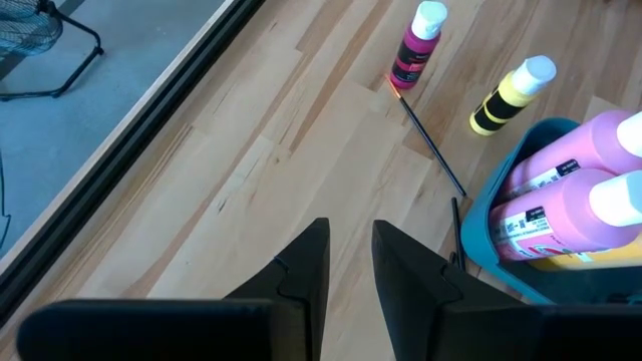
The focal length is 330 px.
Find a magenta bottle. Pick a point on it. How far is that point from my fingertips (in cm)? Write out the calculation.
Where the fingertips would meet: pixel (353, 239), depth: about 11.0 cm
Magenta bottle: pixel (422, 35), depth: about 29.9 cm
Ahead = object depth - fingertip depth = 29.9 - 11.0 = 18.9 cm
Right of the fingertips: about 8.2 cm
Down from the fingertips: about -15.6 cm
Straight-line distance = sqrt(ahead^2 + right^2 + down^2) = sqrt(18.9^2 + 8.2^2 + (-15.6)^2) = 25.8 cm
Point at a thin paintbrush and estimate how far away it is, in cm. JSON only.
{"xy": [406, 106], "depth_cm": 36.7}
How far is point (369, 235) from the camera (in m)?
0.324
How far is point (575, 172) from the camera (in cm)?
20.3
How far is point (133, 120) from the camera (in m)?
0.334
